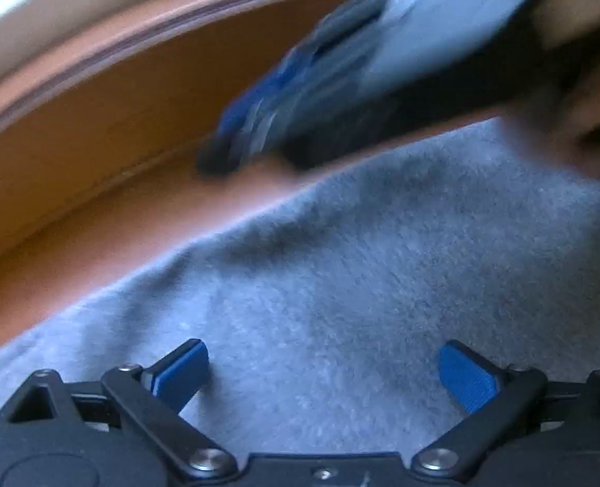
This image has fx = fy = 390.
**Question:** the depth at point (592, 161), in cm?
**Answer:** 10.7

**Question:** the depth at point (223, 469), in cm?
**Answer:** 5.7

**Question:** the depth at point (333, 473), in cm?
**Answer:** 5.6

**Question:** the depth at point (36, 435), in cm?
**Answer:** 5.6

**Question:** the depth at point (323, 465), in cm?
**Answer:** 5.8

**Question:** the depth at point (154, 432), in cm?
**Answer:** 6.7

